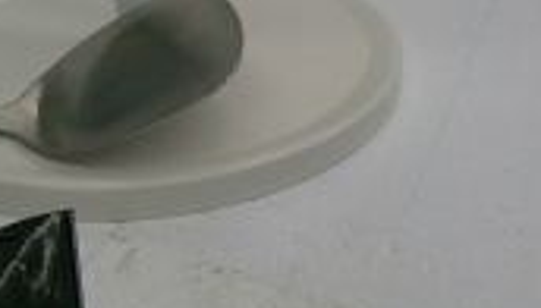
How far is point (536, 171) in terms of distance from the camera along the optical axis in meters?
0.217

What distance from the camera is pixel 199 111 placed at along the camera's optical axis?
0.749ft

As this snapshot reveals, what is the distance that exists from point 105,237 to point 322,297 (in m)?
0.065

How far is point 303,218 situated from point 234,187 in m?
0.022

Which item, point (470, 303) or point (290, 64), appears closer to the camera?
point (470, 303)

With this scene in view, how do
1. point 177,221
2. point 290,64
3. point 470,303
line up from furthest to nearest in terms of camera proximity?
point 290,64 > point 177,221 > point 470,303

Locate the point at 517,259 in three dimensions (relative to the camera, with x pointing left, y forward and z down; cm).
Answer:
(-6.6, 18.2, 2.8)

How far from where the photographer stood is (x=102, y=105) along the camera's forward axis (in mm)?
201

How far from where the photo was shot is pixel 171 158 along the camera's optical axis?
0.203 meters

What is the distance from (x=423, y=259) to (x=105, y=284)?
3.32 inches

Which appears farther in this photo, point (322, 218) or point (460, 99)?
point (460, 99)

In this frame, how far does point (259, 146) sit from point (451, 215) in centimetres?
6.0

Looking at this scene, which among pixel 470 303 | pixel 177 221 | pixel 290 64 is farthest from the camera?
pixel 290 64

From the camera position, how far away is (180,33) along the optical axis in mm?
204

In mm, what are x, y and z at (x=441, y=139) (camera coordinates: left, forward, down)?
(-58, 233, -4)

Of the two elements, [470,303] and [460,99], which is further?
[460,99]

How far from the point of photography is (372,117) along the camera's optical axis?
23.1cm

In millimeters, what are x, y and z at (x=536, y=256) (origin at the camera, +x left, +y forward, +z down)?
(-71, 182, 28)

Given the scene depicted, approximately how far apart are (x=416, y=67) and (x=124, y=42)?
0.415ft

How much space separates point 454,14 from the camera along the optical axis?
328mm

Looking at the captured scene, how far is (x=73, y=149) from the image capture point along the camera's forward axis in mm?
205

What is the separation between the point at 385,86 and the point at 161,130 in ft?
0.260

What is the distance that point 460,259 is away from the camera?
18.2 centimetres
